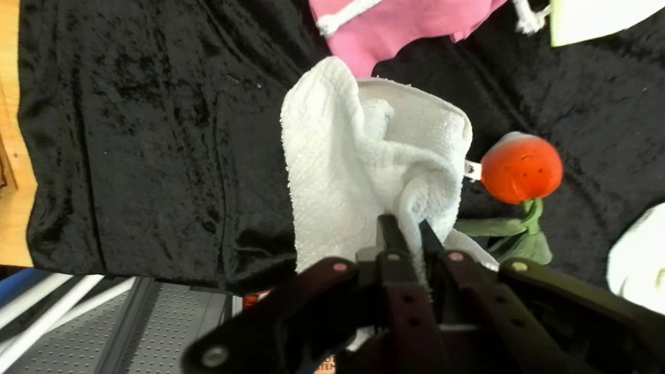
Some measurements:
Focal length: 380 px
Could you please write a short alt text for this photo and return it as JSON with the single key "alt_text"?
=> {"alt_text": "A dark robotic gripper over a white cloth on a black fabric surface, with other colorful items nearby"}
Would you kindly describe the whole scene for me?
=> A dark gripper reaches in from the bottom of the view towards a crumpled white cloth lying on black, velvety fabric. Around it are a red-orange rounded object, some green material, and pink fabric with a white cord near the top. Wood shows at the left edge, and a grey perforated surface with white and blue bars is at the lower left.
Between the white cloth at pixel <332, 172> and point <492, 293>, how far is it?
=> about 4 inches
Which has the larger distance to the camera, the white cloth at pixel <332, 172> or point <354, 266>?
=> the white cloth at pixel <332, 172>
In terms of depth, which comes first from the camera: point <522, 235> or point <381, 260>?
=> point <381, 260>
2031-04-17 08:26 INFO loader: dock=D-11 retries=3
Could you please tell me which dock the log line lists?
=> Dock D-11
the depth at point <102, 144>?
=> about 17 inches
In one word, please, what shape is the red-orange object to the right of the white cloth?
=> Round
